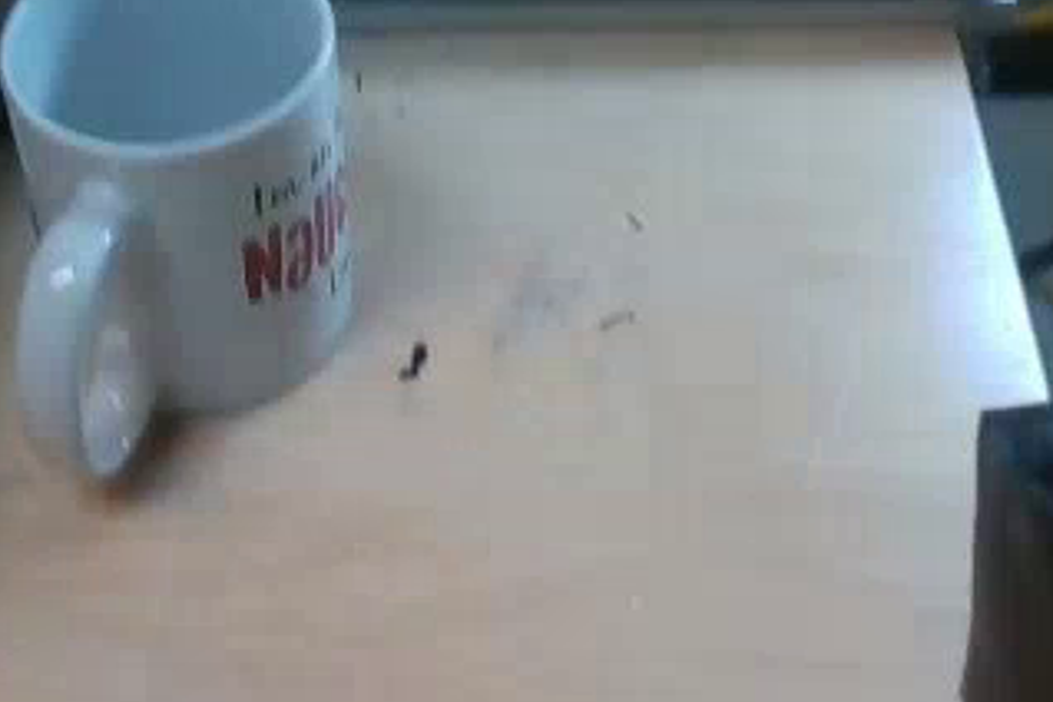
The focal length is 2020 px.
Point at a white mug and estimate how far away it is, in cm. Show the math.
Pixel: (173, 54)
Endpoints: (34, 209), (342, 192)
Span in the image = sqrt((342 - 34)^2 + (209 - 192)^2) = 308 px
True span ≈ 7.5 cm
Depth = focal length * true span / span in the image = 2020 * 7.5 / 308 = 49.2 cm
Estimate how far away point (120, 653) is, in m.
0.469
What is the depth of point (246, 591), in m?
0.479
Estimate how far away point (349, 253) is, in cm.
53.3
